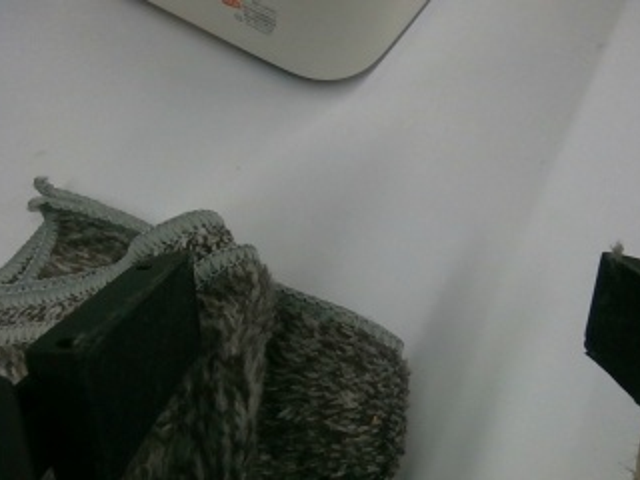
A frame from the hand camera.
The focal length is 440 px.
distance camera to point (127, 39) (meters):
0.218
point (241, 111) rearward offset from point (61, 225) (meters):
0.041
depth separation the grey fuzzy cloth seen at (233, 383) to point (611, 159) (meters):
0.099
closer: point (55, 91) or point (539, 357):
point (539, 357)
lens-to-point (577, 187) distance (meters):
0.187
